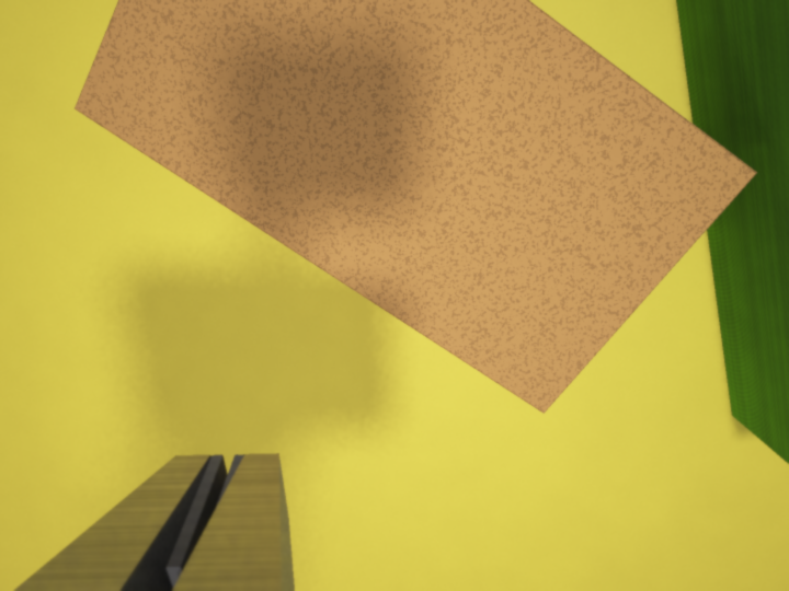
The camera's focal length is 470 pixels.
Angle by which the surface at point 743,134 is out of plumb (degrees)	0
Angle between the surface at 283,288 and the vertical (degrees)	90
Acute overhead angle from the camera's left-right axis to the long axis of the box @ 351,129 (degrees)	33
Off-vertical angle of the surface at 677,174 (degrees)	90
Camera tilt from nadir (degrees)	17
